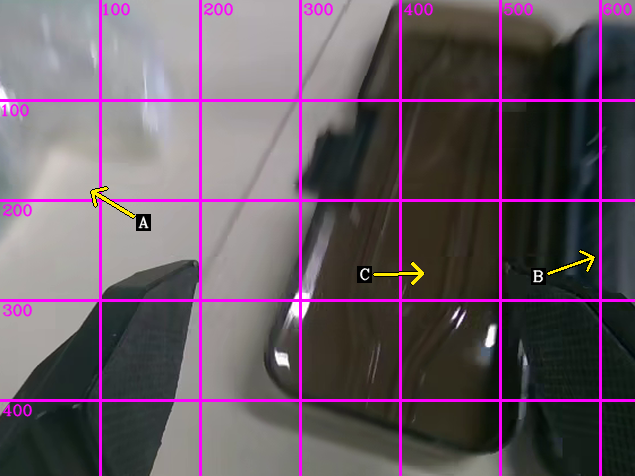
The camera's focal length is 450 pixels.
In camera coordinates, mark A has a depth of two hundred fourteen millimetres.
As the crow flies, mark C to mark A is one hundred sixty millimetres.
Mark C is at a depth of one hundred sixty-nine millimetres.
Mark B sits one hundred forty-nine millimetres from the camera.
